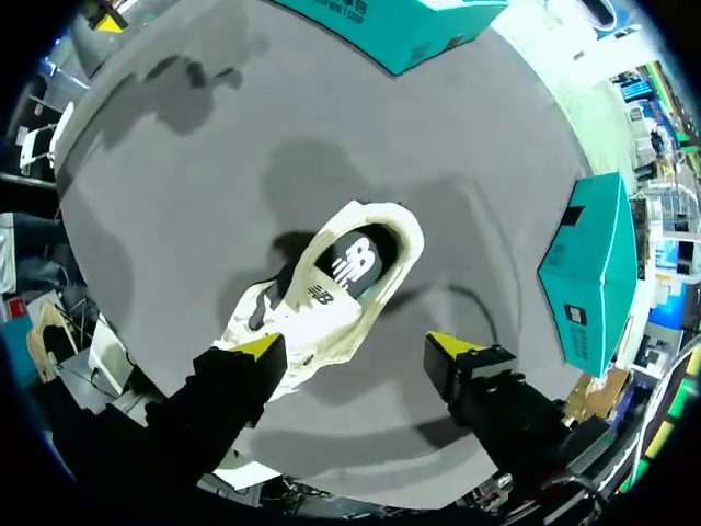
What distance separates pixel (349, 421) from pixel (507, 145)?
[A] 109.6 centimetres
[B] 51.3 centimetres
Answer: [B] 51.3 centimetres
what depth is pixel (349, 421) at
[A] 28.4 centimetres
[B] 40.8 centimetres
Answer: [A] 28.4 centimetres
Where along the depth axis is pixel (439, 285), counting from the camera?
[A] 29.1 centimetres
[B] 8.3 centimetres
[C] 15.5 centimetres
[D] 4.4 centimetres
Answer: [A] 29.1 centimetres
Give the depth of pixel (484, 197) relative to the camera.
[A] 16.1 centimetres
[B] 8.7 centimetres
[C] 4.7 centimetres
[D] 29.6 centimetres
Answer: [D] 29.6 centimetres
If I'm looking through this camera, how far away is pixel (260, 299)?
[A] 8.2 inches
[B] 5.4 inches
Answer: [A] 8.2 inches
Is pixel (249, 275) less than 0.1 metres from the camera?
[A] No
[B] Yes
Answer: [A] No
